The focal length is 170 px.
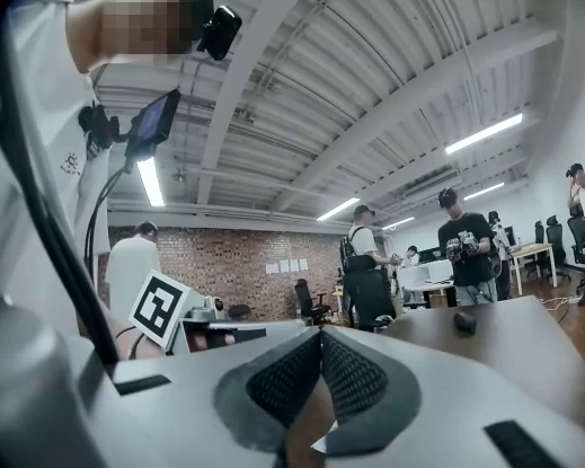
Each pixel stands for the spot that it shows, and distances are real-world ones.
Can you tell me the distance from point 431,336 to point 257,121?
2565 millimetres

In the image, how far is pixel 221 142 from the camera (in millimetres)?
1779

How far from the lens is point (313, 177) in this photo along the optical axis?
2.71 meters

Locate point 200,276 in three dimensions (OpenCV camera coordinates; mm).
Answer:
(-1825, 812, 3152)

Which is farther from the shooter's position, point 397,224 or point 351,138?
point 397,224

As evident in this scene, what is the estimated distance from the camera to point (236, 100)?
4.335 feet

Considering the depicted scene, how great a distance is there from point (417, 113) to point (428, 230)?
3.83 metres

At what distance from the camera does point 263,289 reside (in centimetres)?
368.8

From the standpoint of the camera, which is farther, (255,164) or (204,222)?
(204,222)

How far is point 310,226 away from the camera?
15.595 feet

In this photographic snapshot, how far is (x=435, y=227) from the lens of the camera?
157.46 inches

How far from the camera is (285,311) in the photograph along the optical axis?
12.341ft

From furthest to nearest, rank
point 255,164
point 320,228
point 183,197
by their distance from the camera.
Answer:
point 320,228 → point 183,197 → point 255,164

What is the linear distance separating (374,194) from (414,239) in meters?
2.55

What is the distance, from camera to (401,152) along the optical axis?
8.269ft

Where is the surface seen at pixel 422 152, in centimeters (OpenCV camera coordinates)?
(233.5, -155.9, 244.9)

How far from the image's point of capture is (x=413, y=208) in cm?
444.2

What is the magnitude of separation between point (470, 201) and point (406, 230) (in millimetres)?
2172

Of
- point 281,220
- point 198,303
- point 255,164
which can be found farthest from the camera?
point 281,220

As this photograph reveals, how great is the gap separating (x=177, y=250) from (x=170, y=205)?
88.7 cm

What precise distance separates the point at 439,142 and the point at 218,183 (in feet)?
13.34

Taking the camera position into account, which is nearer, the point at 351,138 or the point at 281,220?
the point at 351,138

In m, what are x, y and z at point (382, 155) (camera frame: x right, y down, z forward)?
(1.549, -1.427, 2.607)
